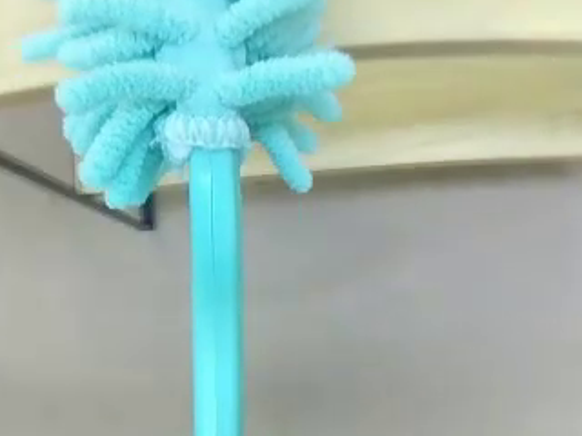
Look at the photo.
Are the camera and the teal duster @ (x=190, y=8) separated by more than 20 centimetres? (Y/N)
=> N
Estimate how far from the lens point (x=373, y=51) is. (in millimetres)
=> About 204 millimetres from the camera.
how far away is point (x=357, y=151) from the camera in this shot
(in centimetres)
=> 38.2 centimetres, roughly.
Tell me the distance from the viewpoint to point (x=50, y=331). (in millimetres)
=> About 539 millimetres from the camera.
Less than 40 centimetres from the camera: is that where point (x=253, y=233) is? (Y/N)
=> N
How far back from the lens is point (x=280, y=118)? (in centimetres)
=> Around 13.2 centimetres.
